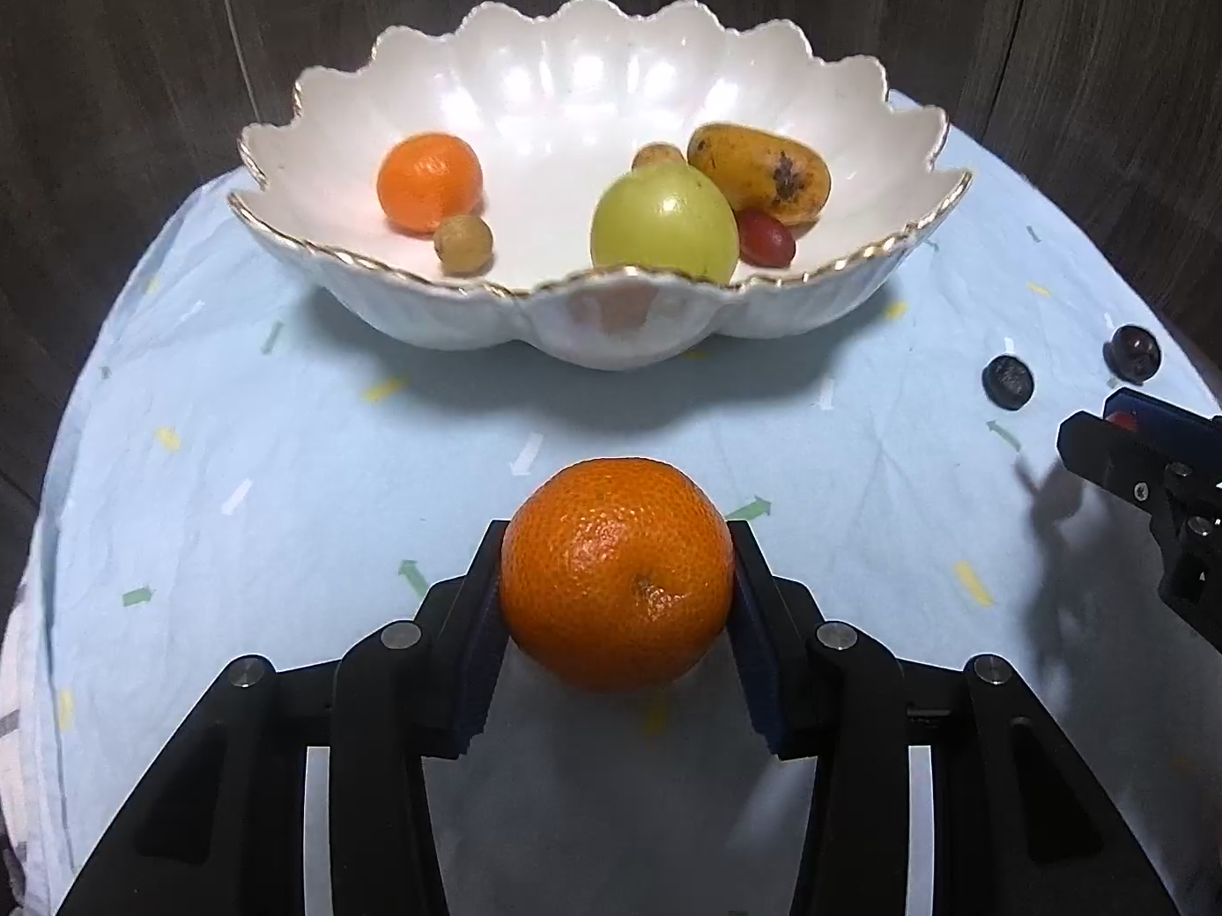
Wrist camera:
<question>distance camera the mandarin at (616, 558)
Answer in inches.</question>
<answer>3.4in</answer>
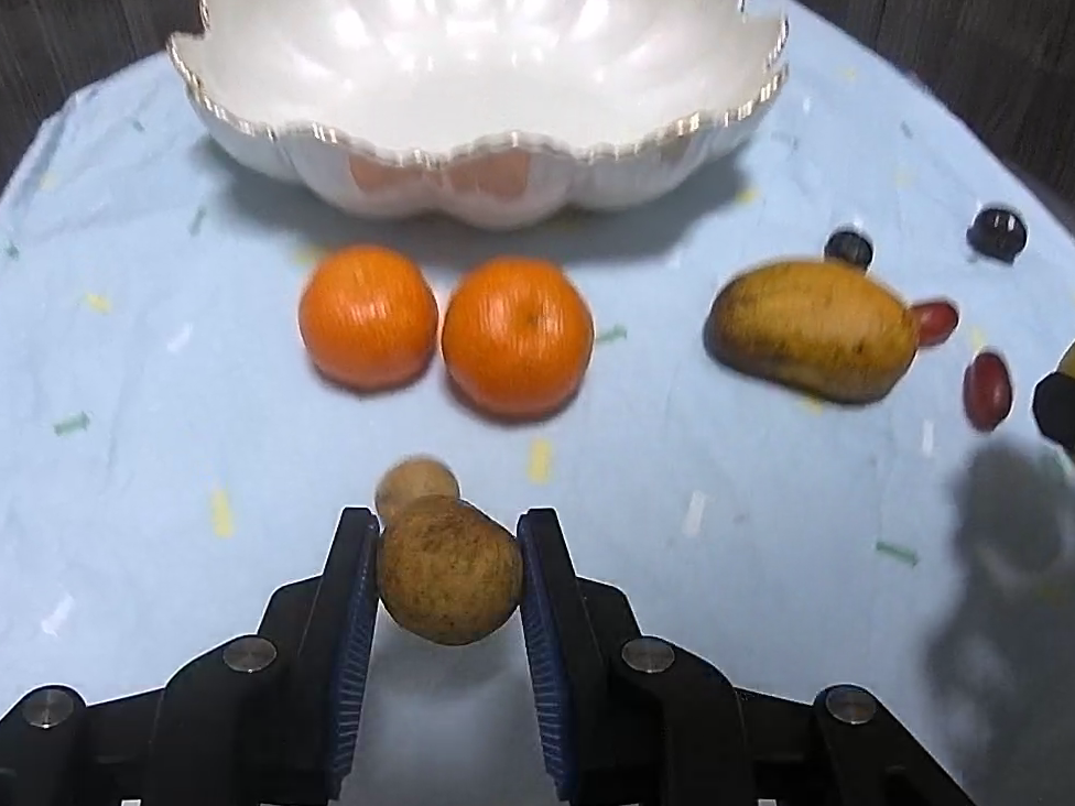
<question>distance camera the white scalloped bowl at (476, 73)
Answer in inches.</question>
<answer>13.8in</answer>
